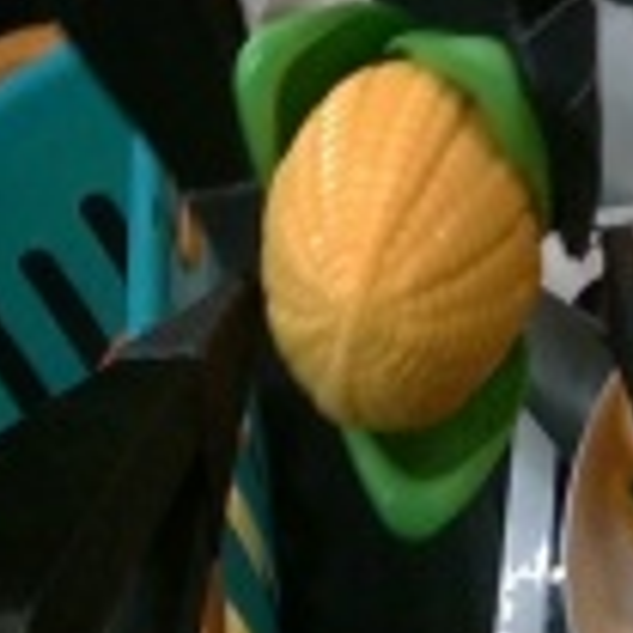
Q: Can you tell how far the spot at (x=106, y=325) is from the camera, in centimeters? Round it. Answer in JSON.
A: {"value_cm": 39}
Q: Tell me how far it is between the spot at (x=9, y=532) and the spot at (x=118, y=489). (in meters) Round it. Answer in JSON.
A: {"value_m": 0.01}
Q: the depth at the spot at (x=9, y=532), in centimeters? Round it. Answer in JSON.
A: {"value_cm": 9}
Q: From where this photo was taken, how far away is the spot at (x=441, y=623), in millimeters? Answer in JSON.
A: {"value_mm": 328}
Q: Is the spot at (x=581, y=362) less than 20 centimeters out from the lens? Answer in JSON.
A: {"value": false}
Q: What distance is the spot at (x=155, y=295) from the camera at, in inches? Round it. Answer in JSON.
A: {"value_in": 10}
